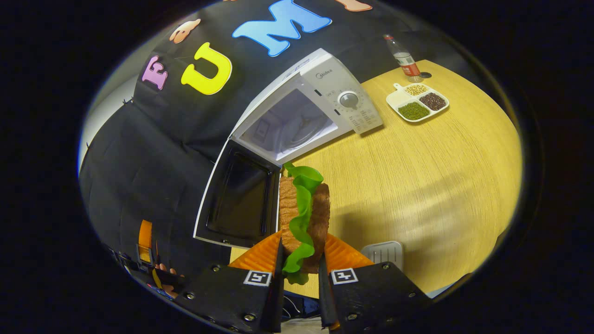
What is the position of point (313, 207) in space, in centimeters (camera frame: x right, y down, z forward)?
(1.3, 3.5, 11.8)

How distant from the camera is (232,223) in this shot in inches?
12.04

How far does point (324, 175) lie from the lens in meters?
0.384

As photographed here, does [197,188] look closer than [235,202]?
No

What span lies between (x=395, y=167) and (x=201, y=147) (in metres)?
1.194

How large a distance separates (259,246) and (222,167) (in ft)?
0.991

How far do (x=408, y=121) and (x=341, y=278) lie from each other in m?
0.386

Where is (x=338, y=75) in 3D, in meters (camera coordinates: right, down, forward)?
(0.079, -0.212, 0.229)

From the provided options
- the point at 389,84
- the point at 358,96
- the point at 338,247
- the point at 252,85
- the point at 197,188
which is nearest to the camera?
the point at 338,247

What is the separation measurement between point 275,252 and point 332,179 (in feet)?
0.933

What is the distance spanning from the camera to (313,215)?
0.115 meters

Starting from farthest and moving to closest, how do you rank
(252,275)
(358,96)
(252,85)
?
(252,85)
(358,96)
(252,275)

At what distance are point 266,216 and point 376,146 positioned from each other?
35.3cm

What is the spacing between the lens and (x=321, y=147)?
1.464 ft

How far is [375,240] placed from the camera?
216 mm

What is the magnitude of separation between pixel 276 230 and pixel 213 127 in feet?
2.607

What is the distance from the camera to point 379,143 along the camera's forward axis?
1.016 ft

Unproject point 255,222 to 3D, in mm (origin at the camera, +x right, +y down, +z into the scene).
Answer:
(-113, 156, 352)

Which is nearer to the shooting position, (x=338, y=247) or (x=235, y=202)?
(x=338, y=247)

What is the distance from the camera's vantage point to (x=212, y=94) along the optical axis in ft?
1.938

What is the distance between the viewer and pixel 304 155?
0.486 metres

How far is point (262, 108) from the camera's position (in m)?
0.321

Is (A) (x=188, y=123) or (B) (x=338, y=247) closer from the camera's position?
(B) (x=338, y=247)
